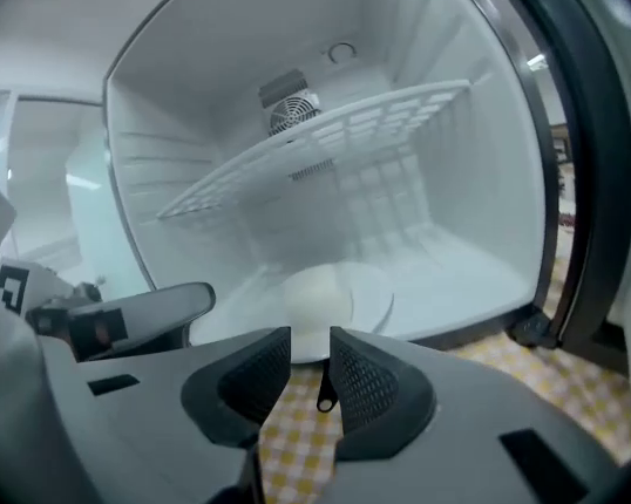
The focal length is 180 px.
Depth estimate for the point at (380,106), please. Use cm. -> 10.7 cm
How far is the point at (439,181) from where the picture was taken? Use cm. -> 20.6 cm
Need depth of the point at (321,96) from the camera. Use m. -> 0.236 m
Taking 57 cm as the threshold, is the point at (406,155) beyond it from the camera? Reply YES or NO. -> NO
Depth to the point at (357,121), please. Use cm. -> 13.2 cm
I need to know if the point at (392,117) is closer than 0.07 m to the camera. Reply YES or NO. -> NO
